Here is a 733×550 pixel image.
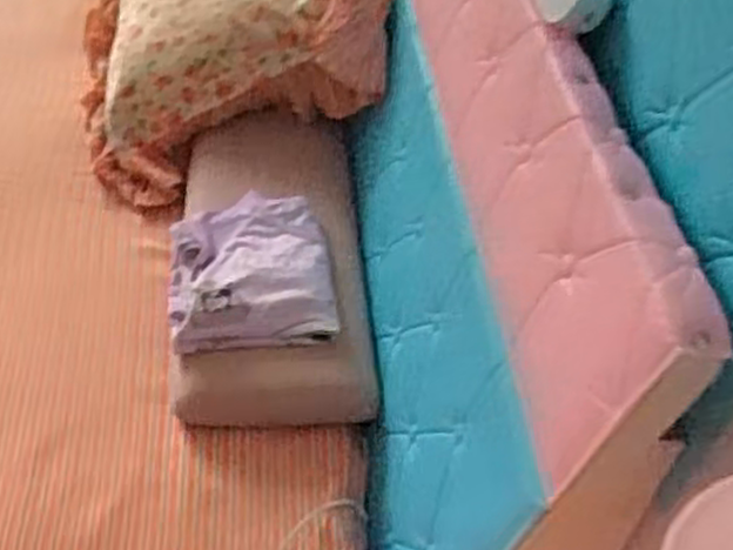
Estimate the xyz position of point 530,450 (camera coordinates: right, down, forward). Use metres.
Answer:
(0.104, 0.114, 0.606)

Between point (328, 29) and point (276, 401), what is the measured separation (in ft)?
1.458

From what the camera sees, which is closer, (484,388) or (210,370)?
(484,388)

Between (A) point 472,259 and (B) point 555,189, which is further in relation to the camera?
(A) point 472,259

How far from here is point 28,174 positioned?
1185mm

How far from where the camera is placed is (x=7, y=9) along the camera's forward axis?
59.05 inches

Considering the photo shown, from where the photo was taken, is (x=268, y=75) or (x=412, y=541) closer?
(x=412, y=541)

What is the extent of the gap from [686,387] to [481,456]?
0.755 feet

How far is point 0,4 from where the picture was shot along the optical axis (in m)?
1.497

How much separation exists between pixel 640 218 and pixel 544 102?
158mm

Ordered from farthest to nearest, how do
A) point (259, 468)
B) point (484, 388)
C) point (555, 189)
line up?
point (259, 468)
point (484, 388)
point (555, 189)

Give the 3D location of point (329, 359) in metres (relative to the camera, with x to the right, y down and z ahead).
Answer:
(-0.038, 0.082, 0.885)

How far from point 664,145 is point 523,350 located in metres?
0.162

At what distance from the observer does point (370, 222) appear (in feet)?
3.318

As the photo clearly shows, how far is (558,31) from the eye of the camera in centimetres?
66.3

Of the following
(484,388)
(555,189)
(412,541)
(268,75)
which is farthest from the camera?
(268,75)

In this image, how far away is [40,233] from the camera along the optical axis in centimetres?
111.4

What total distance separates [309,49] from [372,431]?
45.5 centimetres

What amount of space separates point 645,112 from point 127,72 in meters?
0.773

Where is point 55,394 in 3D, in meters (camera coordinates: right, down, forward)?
(-0.321, 0.123, 0.907)

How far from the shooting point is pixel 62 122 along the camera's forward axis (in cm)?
126.2

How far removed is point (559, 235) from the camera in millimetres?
607

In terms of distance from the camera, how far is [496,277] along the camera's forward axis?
0.696 meters
